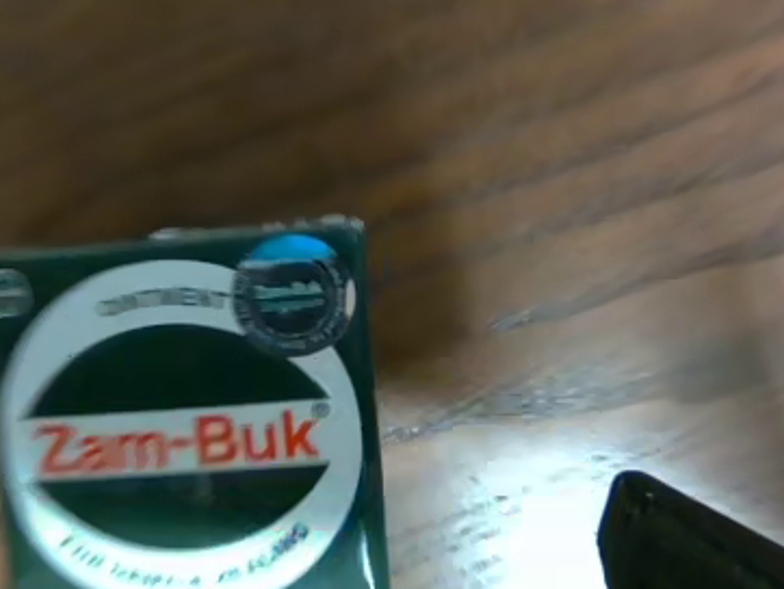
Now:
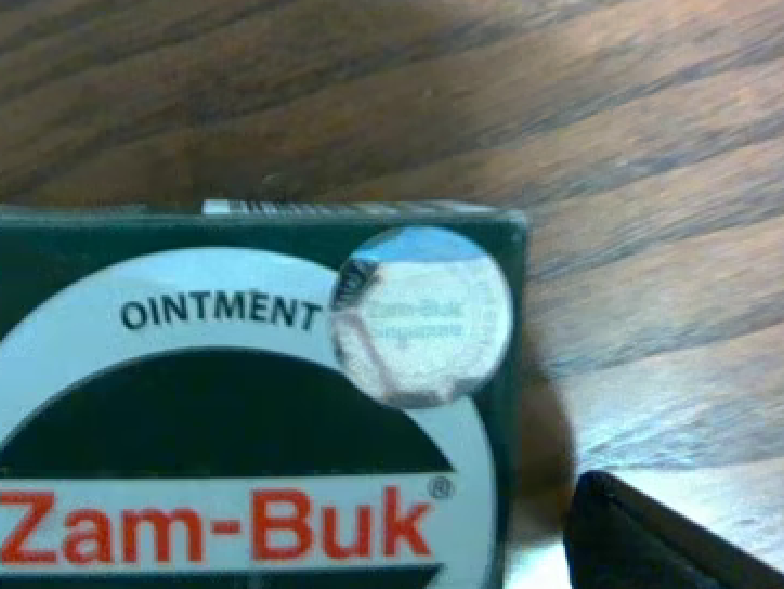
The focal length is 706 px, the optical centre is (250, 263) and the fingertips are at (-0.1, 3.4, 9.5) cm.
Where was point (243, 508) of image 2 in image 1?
[190, 429]
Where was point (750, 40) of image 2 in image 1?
[562, 93]
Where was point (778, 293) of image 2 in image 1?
[604, 279]
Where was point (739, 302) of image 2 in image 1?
[576, 286]
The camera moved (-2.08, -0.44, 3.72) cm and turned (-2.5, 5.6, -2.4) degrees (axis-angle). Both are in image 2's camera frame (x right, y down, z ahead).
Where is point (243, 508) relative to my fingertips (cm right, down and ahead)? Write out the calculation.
Same point in image 1: (190, 429)
Lens distortion: small
Without the rotation = (190, 429) rotated by (2.5, -5.6, 2.4) degrees = (114, 395)
Disparity in x = 114 - 243 = -129 px
Pixels from centre = 114 - 250 = -136 px
Depth = (focal length × move right - pixels from centre × move ahead) / disparity = (706 × (-2.08) - (-136) × 3.72) / (-129) = (-1468.48 - (-505.92)) / (-129) = -962.56 / (-129) = 7.5 cm
Right of the camera = (x - centre x) × depth / focal length = (243 - 250) × 7.5 / 706 = -0.1 cm
Down from the camera = (y - centre y) × depth / focal length = (508 - 263) × 7.5 / 706 = 2.6 cm
From the fingertips = (right, down, depth) - fingertips = (-0.1, 2.6, 7.5) - (-0.1, 3.4, 9.5) = (0.0, -0.8, -2.0) cm
Is that point where the fingertips would close? maybe
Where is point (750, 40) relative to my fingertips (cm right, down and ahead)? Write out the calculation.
Same point in image 1: (562, 93)
Lens distortion: small
Without the rotation = (562, 93) rotated by (2.5, -5.6, 2.4) degrees = (493, 79)
Disparity in x = 493 - 750 = -257 px
Pixels from centre = 493 - 250 = 243 px
Depth = (focal length × move right - pixels from centre × move ahead) / disparity = (706 × (-2.08) - 243 × 3.72) / (-257) = (-1468.48 - 903.96) / (-257) = -2372.44 / (-257) = 9.2 cm
Right of the camera = (x - centre x) × depth / focal length = (750 - 250) × 9.2 / 706 = 6.5 cm
Down from the camera = (y - centre y) × depth / focal length = (40 - 263) × 9.2 / 706 = -2.9 cm
From the fingertips = (right, down, depth) - fingertips = (6.5, -2.9, 9.2) - (-0.1, 3.4, 9.5) = (6.6, -6.3, -0.3) cm
Is that point where the fingertips would close? no
